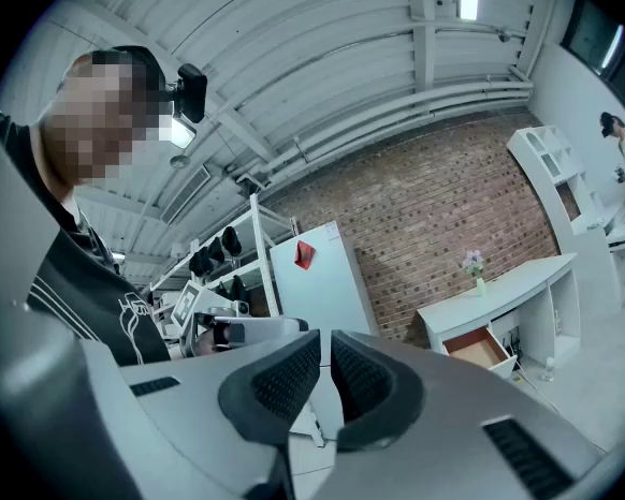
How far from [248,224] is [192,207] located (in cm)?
137.6

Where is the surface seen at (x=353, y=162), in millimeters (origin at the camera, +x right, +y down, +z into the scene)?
(485, -1052, 1764)

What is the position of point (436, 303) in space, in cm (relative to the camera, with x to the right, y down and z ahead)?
(112.8, 49.5, 121.6)

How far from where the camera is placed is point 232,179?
185.0 cm

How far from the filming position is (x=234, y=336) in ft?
0.522

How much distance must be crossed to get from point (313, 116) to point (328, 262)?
1.796 m

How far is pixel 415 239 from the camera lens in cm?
138.1

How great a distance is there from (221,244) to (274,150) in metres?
1.356

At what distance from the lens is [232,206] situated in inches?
88.16

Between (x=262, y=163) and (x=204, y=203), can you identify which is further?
(x=204, y=203)

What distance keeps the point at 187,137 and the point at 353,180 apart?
175.7 centimetres

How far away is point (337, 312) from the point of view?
0.957m

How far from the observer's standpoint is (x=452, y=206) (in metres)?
1.254

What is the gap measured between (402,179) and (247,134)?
5.596ft

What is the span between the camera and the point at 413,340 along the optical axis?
1.245m

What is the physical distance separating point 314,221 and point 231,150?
1424 millimetres

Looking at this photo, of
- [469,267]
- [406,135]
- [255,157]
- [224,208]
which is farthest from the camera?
[224,208]

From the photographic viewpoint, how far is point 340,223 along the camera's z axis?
1.719 metres

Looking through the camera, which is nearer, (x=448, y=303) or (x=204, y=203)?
(x=448, y=303)

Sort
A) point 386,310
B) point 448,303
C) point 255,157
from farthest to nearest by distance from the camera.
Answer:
point 255,157, point 386,310, point 448,303

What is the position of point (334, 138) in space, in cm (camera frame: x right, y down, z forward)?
(23.1, -124.1, 158.7)

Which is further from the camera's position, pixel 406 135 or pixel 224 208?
pixel 224 208

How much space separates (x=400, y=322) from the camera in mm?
1330
